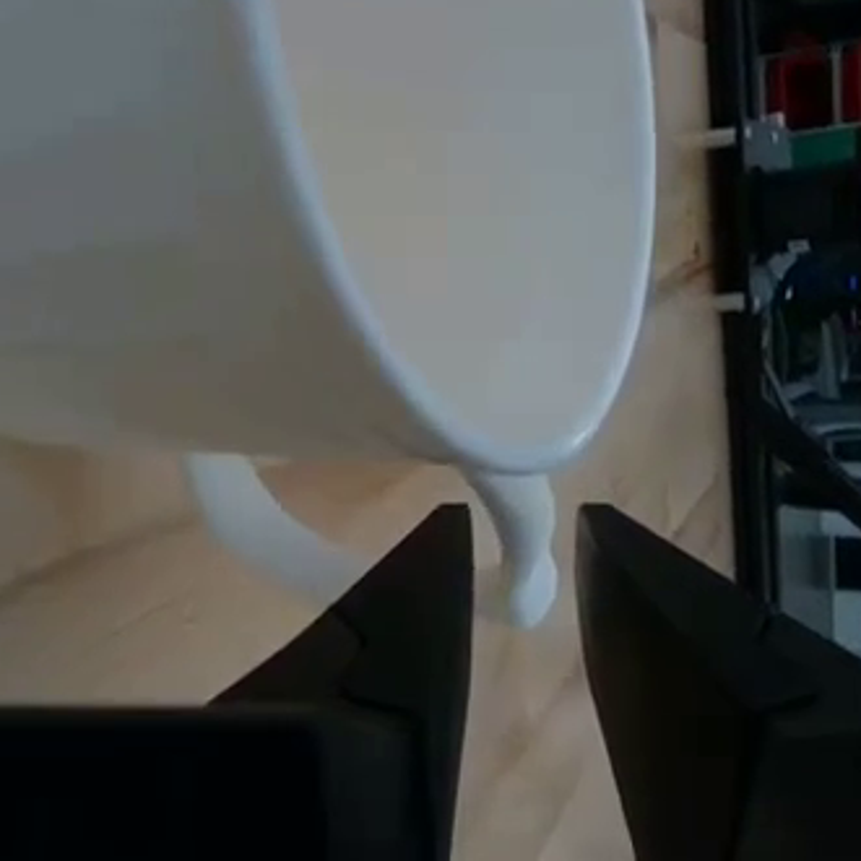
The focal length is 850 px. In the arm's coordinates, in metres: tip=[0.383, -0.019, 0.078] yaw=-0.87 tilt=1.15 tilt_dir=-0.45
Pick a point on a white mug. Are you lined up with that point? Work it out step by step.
White mug: at (196, 183)
Going straight down, the gripper lands at: (87, 517)
Error right in the picture ~ -0.058 m, ignoring height (the point only appears right of the landing spot because of the viewpoint)
Error up in the picture ~ 0.033 m
Picture right, in the arm's axes = (cos(yaw), sin(yaw)) = (cos(-0.87), sin(-0.87)) = (0.645, -0.764)
Picture up, in the arm's axes = (-sin(yaw), cos(yaw)) = (0.764, 0.645)
Move = error right * picture right + error up * picture up = -0.058 * (0.645, -0.764) + 0.033 * (0.764, 0.645) = (-0.012, 0.066) m
New position = tip + move = (0.383, -0.019) + (-0.012, 0.066) = (0.371, 0.047) m
Length of the move = sqrt((-0.012)**2 + 0.066**2) = 0.067 m
Lined up (within 0.02 m)? 0.067 >= 0.02, so no
